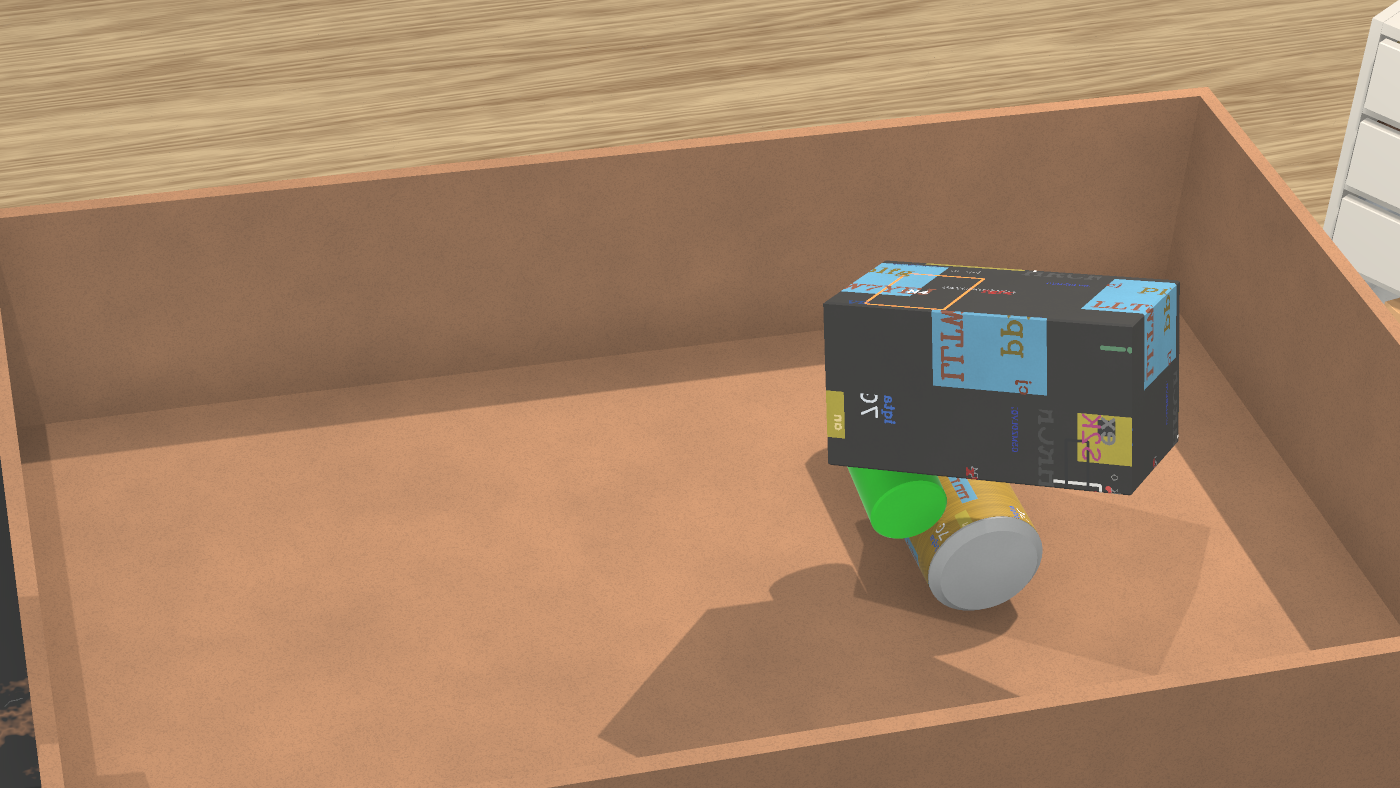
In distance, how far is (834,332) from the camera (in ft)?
3.667

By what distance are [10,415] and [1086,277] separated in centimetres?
44.3

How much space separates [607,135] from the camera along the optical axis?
10.362 feet

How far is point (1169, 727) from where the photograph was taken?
1019 mm

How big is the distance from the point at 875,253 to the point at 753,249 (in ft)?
0.213

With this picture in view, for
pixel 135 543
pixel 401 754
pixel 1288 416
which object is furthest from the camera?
pixel 1288 416

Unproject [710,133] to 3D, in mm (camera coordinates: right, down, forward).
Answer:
(12, -304, 3175)

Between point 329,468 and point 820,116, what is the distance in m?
2.013

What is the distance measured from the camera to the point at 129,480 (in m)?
1.248

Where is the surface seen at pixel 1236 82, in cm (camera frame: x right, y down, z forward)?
(65.7, -38.2, 333.8)

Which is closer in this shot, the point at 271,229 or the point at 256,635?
the point at 256,635

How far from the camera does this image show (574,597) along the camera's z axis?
1202mm

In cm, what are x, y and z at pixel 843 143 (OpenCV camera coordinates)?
(6.9, -12.0, 130.7)

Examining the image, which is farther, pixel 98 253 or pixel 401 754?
pixel 98 253

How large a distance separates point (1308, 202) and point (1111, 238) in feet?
5.949

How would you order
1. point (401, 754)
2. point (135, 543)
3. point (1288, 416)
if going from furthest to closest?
1. point (1288, 416)
2. point (135, 543)
3. point (401, 754)

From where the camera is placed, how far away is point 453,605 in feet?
3.915

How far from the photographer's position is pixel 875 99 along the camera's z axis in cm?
325.7

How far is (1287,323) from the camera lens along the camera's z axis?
1.288 metres

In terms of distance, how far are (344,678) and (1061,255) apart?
45.1 cm

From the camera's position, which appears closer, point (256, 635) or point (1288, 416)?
point (256, 635)

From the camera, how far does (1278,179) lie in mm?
1291

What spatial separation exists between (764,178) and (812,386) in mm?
107
